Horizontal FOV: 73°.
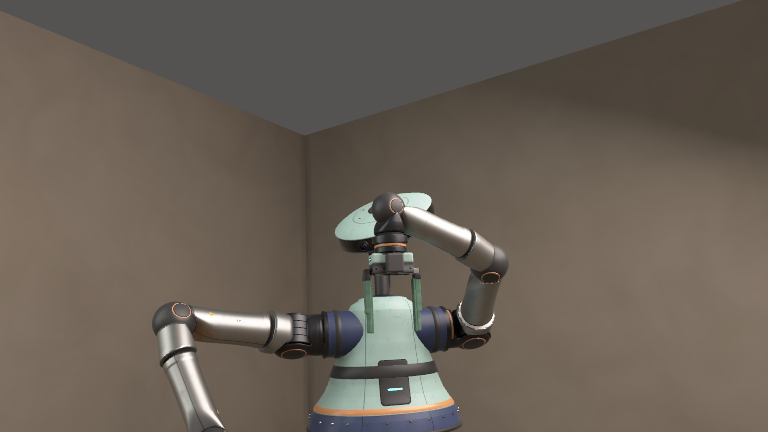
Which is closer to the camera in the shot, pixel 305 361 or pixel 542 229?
pixel 542 229

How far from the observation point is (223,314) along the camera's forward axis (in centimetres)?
115.7

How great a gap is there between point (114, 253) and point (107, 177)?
1.150ft

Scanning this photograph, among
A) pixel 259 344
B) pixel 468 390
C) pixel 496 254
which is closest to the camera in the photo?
pixel 496 254

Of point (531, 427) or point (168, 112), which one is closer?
point (531, 427)

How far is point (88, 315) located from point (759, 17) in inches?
123.69

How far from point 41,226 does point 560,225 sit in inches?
90.82

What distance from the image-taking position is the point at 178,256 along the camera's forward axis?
8.596 ft

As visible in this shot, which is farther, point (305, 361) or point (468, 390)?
point (305, 361)

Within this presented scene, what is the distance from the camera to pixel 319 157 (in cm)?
349.8

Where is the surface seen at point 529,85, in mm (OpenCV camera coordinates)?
(772, -693, 2747)

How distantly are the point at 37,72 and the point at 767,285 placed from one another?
3124 millimetres

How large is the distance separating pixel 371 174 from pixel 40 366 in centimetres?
194.6

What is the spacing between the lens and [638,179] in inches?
93.90

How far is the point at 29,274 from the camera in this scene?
6.707ft

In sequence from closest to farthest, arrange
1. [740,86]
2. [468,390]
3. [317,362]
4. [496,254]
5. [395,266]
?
[395,266] < [496,254] < [740,86] < [468,390] < [317,362]

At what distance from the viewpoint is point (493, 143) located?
2811 millimetres

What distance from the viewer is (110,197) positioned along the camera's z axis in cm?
236.9

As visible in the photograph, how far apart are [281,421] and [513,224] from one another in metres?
1.756

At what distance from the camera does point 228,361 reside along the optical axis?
2.780 m

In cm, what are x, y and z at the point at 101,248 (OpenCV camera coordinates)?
(-125.5, 14.4, 229.9)

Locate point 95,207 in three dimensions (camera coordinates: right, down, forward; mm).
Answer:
(-1285, -38, 2304)

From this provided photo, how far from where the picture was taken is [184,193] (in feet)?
8.881
